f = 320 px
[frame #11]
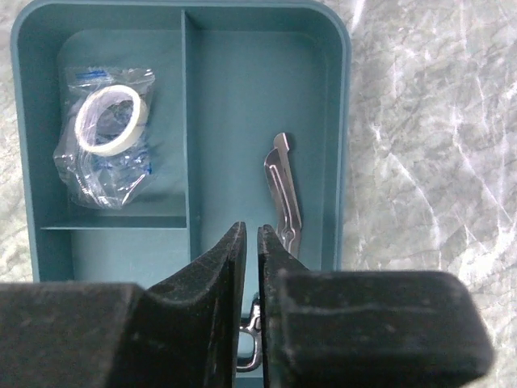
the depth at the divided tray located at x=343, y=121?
Approximately 15.1 centimetres
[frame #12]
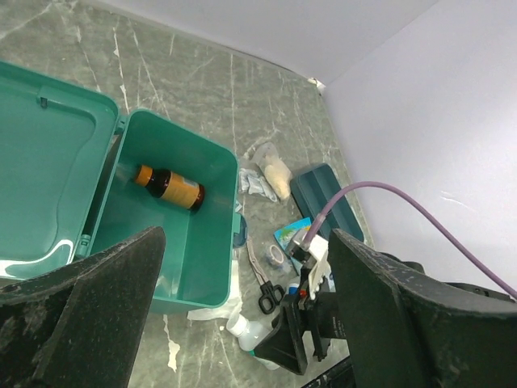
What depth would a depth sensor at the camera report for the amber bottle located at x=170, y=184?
Approximately 45.6 centimetres
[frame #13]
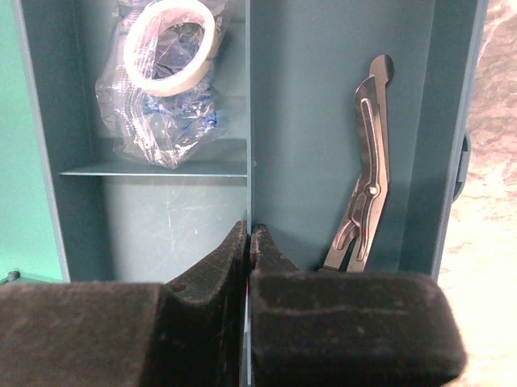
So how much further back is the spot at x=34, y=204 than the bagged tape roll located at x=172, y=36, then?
Approximately 8.9 centimetres
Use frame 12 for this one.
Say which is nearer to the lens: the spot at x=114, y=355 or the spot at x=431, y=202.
The spot at x=114, y=355
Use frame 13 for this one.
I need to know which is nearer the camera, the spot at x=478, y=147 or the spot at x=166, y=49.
The spot at x=166, y=49
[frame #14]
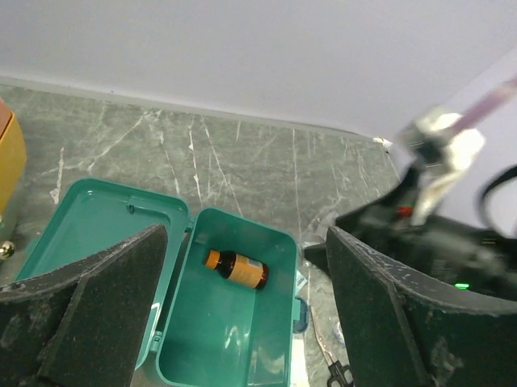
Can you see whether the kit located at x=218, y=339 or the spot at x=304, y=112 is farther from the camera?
The spot at x=304, y=112
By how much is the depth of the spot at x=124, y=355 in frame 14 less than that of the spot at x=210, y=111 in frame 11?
8.6 centimetres
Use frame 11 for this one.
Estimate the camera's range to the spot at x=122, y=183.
Approximately 17.4 centimetres
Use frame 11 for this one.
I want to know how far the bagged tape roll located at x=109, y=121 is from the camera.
Approximately 17.0 centimetres
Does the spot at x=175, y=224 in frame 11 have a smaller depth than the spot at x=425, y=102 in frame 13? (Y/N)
N
